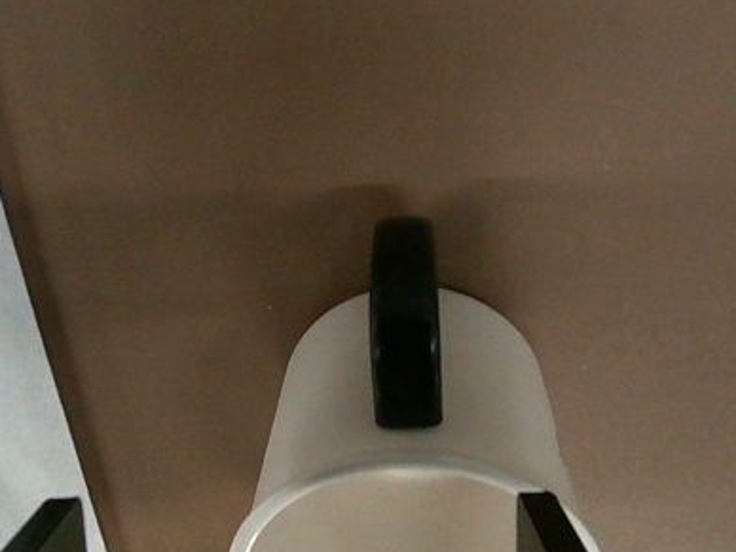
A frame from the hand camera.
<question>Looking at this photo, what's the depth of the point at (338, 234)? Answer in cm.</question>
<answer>22.7 centimetres</answer>
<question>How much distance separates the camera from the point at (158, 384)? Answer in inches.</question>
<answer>10.3 inches</answer>
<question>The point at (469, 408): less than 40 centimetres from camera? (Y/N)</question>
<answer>Y</answer>
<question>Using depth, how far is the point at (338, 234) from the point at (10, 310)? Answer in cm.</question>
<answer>11.7 centimetres</answer>
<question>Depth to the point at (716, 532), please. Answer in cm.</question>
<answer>28.0 centimetres</answer>
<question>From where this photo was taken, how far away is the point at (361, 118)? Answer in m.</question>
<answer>0.208 metres</answer>
